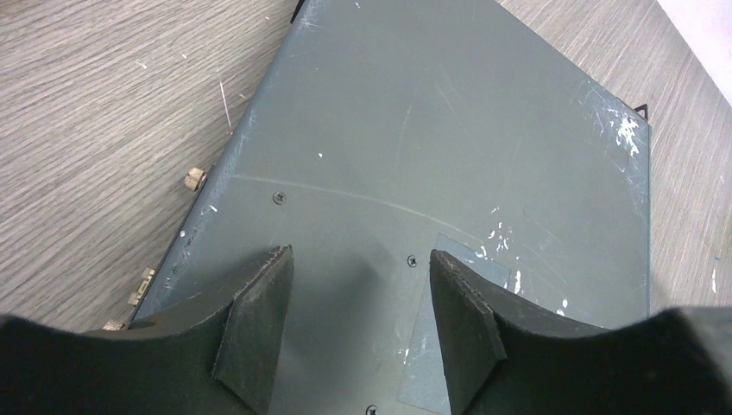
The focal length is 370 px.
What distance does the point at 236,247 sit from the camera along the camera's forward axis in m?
0.146

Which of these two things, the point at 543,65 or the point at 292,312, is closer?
the point at 292,312

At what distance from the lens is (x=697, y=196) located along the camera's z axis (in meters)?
0.402

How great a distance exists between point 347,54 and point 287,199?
85mm

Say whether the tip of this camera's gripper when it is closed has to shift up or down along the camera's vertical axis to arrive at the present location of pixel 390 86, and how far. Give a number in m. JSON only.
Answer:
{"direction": "up", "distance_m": 0.084}

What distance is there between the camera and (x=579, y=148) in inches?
10.16

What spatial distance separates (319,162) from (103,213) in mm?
100

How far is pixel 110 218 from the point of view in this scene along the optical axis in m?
0.167

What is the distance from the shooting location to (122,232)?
168 mm

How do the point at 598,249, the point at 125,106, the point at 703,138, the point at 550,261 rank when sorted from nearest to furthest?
the point at 125,106 < the point at 550,261 < the point at 598,249 < the point at 703,138

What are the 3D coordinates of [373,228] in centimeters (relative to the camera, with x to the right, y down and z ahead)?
(0.4, 0.9, 17.4)

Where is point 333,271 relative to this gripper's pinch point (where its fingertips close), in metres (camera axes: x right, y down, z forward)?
(-0.011, 0.008, 0.011)

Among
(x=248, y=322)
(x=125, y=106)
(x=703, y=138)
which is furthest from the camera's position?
(x=703, y=138)

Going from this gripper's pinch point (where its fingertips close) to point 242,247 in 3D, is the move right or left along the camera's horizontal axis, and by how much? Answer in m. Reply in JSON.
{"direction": "left", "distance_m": 0.046}

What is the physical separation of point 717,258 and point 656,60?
23.9 centimetres

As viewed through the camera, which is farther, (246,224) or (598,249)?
(598,249)

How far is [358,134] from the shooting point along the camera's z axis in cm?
18.2

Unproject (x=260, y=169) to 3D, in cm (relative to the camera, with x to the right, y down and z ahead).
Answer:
(-4.4, -1.7, 15.7)

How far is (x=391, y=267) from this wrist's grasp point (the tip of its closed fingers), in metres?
0.029

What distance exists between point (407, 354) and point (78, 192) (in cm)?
16.3

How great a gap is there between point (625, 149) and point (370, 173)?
224 millimetres

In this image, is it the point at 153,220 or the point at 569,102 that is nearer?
the point at 153,220

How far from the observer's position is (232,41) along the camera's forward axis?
213mm

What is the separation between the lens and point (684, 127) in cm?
43.2

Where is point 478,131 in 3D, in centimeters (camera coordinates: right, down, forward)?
(6.6, -4.6, 21.9)

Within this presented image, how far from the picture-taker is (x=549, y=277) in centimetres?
21.6

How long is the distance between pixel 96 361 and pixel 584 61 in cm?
44.7
